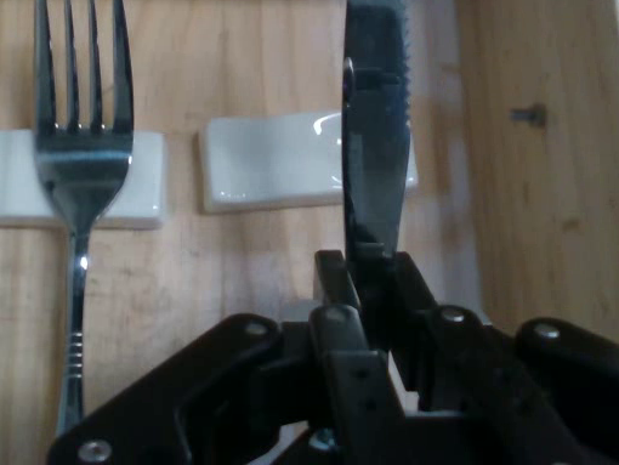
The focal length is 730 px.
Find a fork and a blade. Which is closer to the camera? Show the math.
Fork: at (83, 162), depth ≈ 24.8 cm
Blade: at (374, 115), depth ≈ 17.4 cm
Comparison: 17.4 < 24.8
Answer: blade
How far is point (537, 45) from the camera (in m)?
0.24
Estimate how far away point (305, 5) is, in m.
0.29
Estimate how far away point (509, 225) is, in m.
0.26
